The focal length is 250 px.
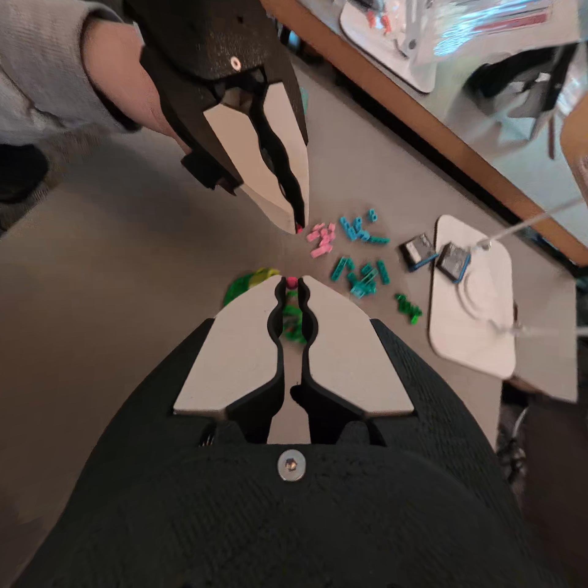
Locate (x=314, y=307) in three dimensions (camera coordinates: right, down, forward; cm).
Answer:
(0.8, 0.5, 10.2)

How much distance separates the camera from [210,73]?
0.132 m

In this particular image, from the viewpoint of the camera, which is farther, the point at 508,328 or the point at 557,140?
the point at 557,140

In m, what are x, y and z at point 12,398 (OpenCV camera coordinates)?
(-0.205, 0.076, 0.180)

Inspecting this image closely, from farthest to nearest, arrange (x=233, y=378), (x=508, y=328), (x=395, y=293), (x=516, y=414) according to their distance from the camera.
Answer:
(x=516, y=414) → (x=508, y=328) → (x=395, y=293) → (x=233, y=378)

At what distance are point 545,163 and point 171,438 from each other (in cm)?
70.7

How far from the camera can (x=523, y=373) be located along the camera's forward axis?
380 mm

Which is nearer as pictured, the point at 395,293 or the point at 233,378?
the point at 233,378

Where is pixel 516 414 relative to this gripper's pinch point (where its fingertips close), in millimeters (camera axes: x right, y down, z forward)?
(373, 210, 268)

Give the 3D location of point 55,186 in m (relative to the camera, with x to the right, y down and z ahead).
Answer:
(-0.213, -0.096, 0.220)

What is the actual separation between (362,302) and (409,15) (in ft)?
1.267

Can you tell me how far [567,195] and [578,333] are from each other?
0.337 meters

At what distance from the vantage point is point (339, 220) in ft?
1.061

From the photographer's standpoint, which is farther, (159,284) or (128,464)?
(159,284)

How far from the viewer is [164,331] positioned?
0.735 ft

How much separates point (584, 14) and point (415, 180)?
0.255 metres

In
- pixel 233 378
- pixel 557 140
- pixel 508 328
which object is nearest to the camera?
pixel 233 378

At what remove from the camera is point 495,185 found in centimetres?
41.5

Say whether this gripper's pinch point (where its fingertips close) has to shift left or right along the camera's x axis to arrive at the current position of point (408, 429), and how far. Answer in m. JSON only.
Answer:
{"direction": "right", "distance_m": 0.028}

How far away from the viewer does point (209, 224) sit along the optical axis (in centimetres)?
26.1

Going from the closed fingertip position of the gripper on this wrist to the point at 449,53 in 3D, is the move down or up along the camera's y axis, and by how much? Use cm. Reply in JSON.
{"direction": "up", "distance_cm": 32.6}

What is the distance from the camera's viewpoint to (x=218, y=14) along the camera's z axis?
130 mm

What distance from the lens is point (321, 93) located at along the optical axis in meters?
0.365

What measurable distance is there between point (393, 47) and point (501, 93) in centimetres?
26.8

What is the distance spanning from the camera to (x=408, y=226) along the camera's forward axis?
1.198 ft

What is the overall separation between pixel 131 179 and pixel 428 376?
0.974ft

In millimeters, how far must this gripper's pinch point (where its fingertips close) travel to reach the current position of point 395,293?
229
